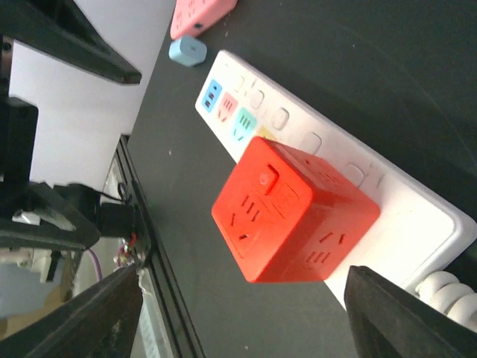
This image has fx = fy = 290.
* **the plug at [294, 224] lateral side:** right
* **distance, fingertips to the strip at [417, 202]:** 4 inches
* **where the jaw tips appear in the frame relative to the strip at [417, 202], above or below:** below
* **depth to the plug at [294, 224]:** 5 inches
